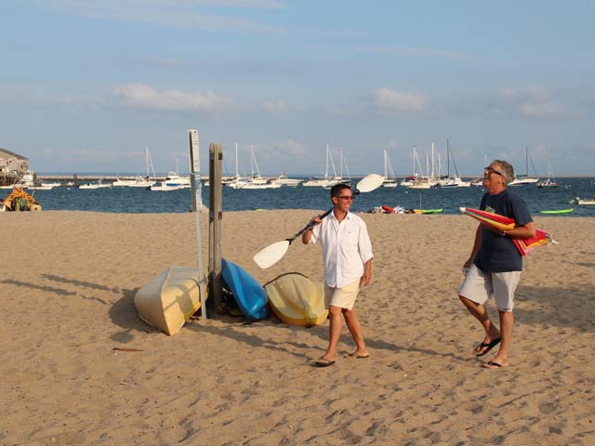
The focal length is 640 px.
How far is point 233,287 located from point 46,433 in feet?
11.8

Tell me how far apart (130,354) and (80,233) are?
38.4 feet

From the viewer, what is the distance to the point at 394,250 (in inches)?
569

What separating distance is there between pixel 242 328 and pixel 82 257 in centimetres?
683

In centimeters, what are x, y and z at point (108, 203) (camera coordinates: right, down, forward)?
(-1921, -193, 6453)

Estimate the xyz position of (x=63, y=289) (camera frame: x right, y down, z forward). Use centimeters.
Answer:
(-369, 105, 1004)

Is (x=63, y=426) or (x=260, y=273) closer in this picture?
(x=63, y=426)

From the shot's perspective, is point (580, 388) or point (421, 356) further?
point (421, 356)

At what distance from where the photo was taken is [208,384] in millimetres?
5663

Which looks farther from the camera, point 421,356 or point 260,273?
point 260,273

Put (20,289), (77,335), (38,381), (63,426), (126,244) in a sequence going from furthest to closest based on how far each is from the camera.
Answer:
(126,244)
(20,289)
(77,335)
(38,381)
(63,426)

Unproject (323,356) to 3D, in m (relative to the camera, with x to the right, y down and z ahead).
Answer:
(0.25, 1.31, 6.23)

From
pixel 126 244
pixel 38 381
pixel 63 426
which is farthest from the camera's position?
pixel 126 244

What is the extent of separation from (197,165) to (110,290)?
3.54 meters

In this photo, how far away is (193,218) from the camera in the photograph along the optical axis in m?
22.4

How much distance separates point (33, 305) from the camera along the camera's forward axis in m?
9.03

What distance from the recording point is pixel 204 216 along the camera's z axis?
25604 millimetres

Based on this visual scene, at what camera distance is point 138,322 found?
797 centimetres

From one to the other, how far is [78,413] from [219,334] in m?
2.55

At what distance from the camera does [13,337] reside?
737 cm

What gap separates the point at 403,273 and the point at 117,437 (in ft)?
24.9

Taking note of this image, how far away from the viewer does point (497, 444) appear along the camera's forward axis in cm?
422

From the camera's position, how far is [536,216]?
2470cm
